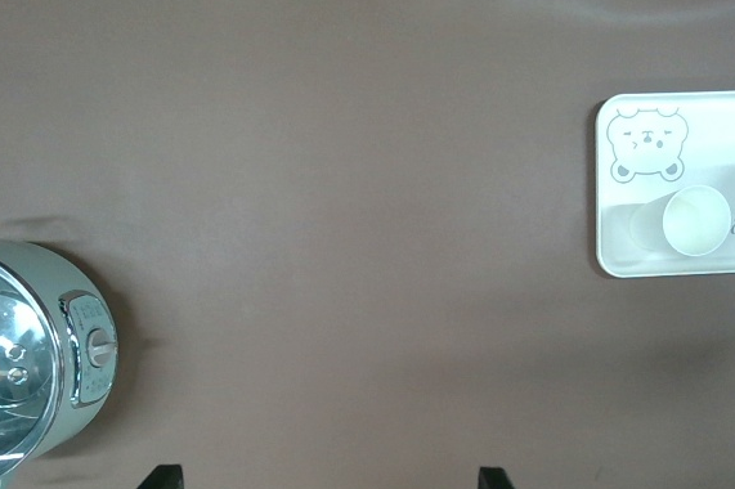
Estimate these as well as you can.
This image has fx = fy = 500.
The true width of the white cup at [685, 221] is 2.6 inches.
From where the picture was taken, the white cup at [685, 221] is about 20.9 inches away.
